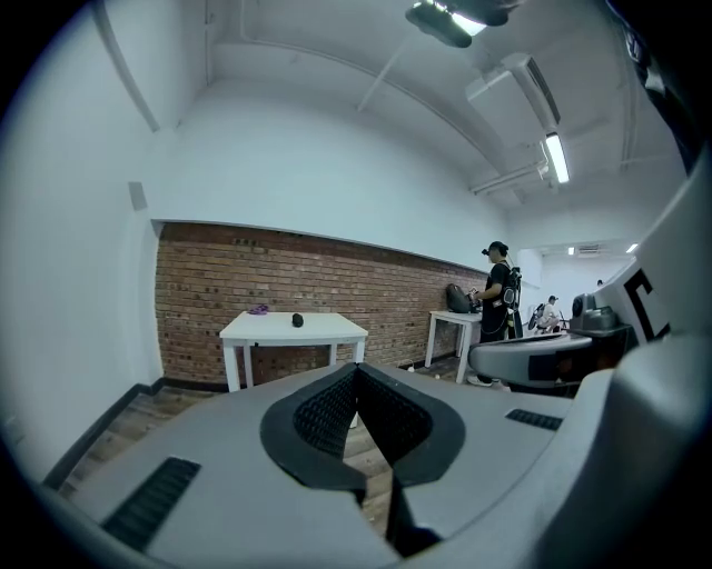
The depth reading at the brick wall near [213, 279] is 1.1m.
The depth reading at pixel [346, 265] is 1.6m.
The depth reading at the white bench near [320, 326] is 1.1m.
